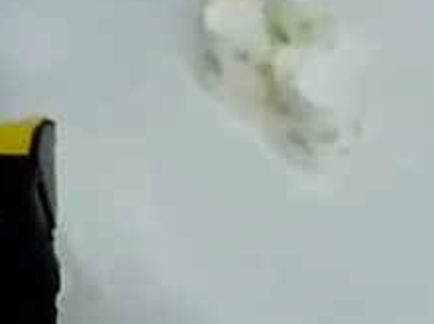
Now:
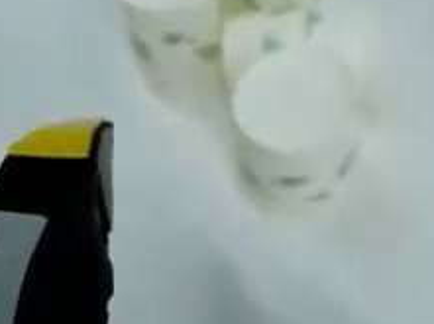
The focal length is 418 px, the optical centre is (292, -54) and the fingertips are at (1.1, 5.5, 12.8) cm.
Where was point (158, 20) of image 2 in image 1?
[235, 43]
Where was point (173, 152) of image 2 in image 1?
[236, 138]
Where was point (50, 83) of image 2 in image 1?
[127, 93]
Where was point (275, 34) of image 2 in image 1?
[306, 56]
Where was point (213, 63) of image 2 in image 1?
[263, 77]
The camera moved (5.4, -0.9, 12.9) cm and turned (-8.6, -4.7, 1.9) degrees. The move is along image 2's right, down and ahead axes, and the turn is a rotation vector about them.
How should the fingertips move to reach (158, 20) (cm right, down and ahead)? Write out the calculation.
In image 1: (235, 43)
Lens distortion: small
With the camera's turn undone = (235, 43) rotated by (8.6, 4.7, -1.9) degrees = (273, -21)
Shift in x = 273 − 158 = 115 px
Pixels from centre = 273 − 292 = -19 px
Depth = (focal length × move right − pixels from centre × move ahead) / shift = (418 × 5.4 − (-19) × 12.9) / 115 = (2257.2 − (-245.1)) / 115 = 2502.3 / 115 = 21.8 cm
Right of the camera ≈ -7.3 cm
Down from the camera ≈ 4.1 cm
Offset = (right, down, depth) − fingertips = (-7.3, 4.1, 21.8) − (1.1, 5.5, 12.8) = (-8.4, -1.4, 9.0) cm
Between the fingers? no
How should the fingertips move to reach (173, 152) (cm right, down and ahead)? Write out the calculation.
In image 1: (236, 138)
Lens distortion: too large to triangulate
Estimated depth ≈ 21.8 cm
Right of the camera ≈ -7.0 cm
Down from the camera ≈ 12.1 cm
Offset = (right, down, depth) − fingertips = (-7.0, 12.1, 21.8) − (1.1, 5.5, 12.8) = (-8.1, 6.6, 9.0) cm
Between the fingers? no
